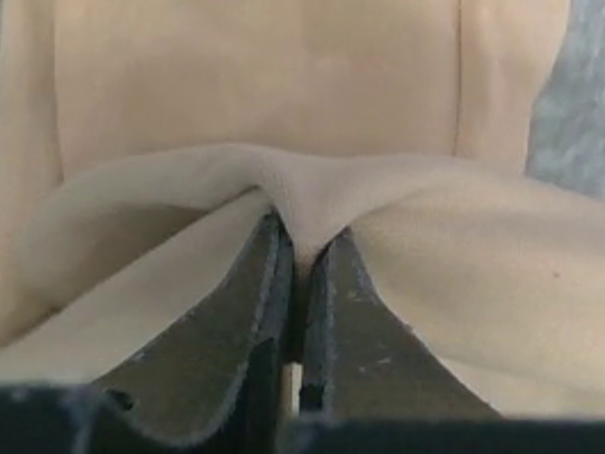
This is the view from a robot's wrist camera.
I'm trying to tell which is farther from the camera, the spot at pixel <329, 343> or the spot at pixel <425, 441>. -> The spot at pixel <329, 343>
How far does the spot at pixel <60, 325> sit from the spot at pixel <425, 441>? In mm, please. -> Around 236 mm
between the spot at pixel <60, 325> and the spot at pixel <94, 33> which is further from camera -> The spot at pixel <94, 33>
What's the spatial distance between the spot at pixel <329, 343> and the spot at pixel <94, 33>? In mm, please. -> Around 231 mm
